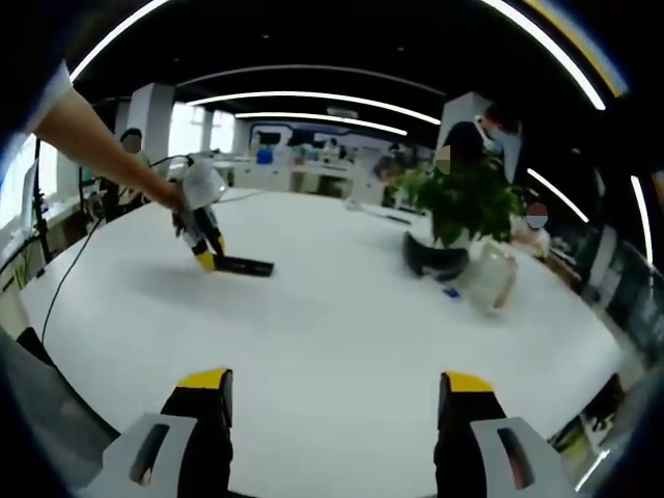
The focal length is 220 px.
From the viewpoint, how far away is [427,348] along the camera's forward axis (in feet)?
0.967

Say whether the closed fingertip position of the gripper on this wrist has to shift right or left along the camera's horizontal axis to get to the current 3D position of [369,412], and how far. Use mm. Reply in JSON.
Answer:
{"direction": "right", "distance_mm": 28}

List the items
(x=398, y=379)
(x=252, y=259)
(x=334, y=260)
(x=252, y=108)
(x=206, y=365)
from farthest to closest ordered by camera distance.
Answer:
1. (x=252, y=108)
2. (x=334, y=260)
3. (x=252, y=259)
4. (x=398, y=379)
5. (x=206, y=365)

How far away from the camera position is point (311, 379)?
230 millimetres

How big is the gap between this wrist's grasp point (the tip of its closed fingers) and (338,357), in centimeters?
15.0

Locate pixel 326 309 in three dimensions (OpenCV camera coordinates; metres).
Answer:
(-0.012, 0.067, 0.345)

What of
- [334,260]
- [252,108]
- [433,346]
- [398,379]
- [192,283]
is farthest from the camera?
[252,108]

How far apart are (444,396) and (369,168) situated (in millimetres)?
3192

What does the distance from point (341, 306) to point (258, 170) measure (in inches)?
102.57

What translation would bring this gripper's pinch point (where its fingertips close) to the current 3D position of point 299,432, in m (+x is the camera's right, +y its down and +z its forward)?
(-0.045, 0.105, 0.041)

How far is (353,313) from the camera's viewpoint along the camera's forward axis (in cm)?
34.5

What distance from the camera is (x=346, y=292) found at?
1.295 feet

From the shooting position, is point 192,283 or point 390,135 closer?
point 192,283

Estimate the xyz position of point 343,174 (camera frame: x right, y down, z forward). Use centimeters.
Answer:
(13.2, -121.6, 270.7)

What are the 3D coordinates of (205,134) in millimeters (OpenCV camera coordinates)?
(-3309, -3450, 4206)

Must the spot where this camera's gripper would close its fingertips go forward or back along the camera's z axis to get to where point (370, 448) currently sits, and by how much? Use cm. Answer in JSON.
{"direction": "forward", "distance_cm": 3.2}

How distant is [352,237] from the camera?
64.0 cm

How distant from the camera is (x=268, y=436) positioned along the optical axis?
0.518ft

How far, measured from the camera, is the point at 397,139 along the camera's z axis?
15.069ft

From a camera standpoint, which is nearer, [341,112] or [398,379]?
[398,379]

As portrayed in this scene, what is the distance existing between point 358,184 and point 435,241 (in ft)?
7.197

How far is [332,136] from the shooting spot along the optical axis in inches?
182.19

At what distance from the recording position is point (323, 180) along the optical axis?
4.425 metres

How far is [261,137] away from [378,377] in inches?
216.76

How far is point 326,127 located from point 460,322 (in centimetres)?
546.5

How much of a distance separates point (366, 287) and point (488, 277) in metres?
0.254
